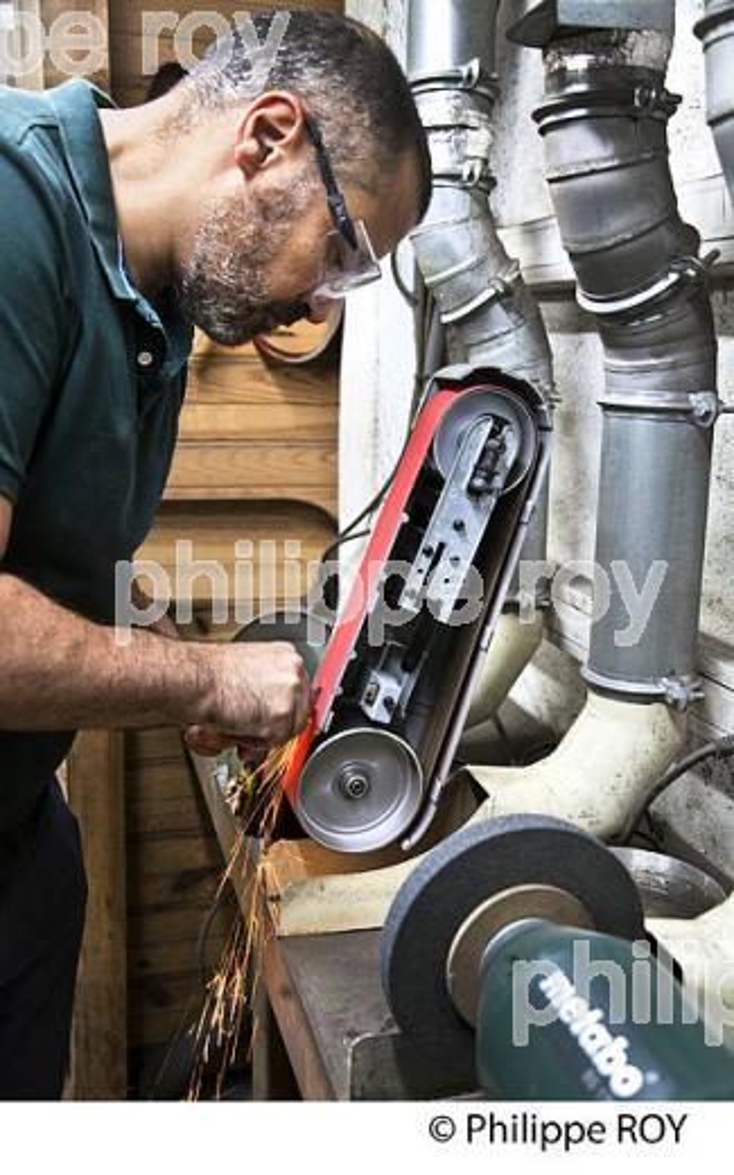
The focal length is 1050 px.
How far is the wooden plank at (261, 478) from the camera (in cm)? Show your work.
Opposite edges: (172, 465), (337, 480)
Actual size ≈ 37.9 cm
Size in pixels = √((337 − 172)² + (480 − 465)²) = 166 px
Depth = focal length × actual size ÷ size in pixels = 1050 × 37.9 ÷ 166 = 239.7 cm
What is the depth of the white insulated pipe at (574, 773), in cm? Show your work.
Opposite edges: (469, 768), (667, 768)
Actual size ≈ 22.1 cm
Size in pixels = 667 − 469 = 198 px
Depth = focal length × actual size ÷ size in pixels = 1050 × 22.1 ÷ 198 = 117.2 cm
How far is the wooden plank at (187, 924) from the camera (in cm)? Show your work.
Opposite edges: (127, 923), (232, 923)
Actual size ≈ 25.5 cm
Size in pixels = 232 − 127 = 105 px
Depth = focal length × actual size ÷ size in pixels = 1050 × 25.5 ÷ 105 = 255.0 cm
